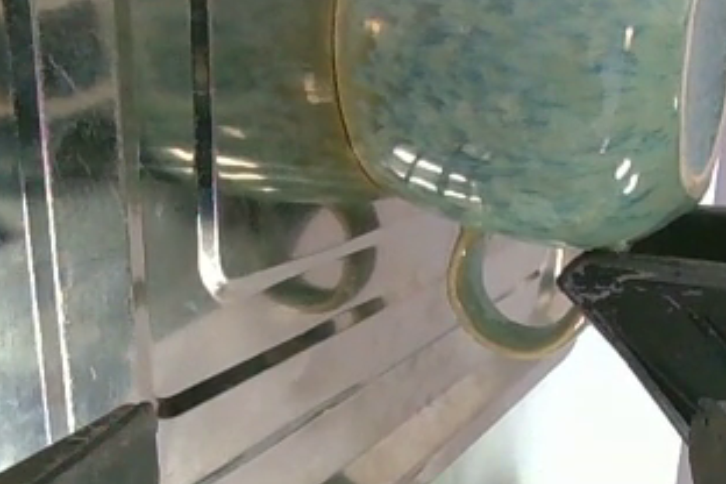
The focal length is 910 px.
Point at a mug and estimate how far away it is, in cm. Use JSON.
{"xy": [536, 19], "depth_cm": 19.8}
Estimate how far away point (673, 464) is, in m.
0.795
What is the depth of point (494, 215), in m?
0.223
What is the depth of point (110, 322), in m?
0.180
